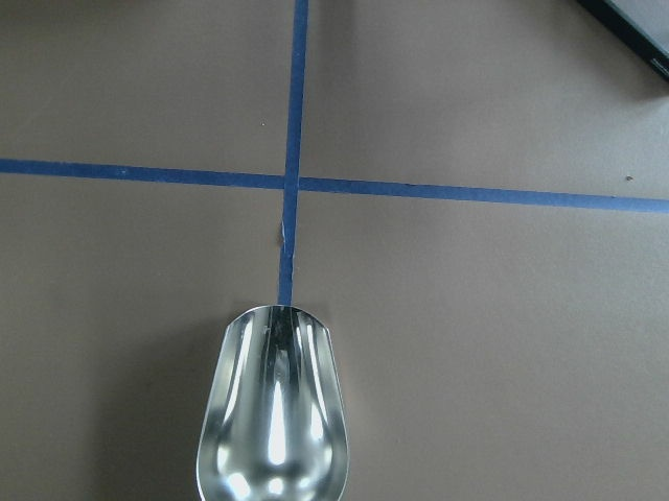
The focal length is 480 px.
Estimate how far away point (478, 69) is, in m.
0.36
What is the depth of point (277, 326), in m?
0.34
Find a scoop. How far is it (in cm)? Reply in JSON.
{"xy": [275, 418], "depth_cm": 32.2}
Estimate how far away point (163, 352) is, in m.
0.34
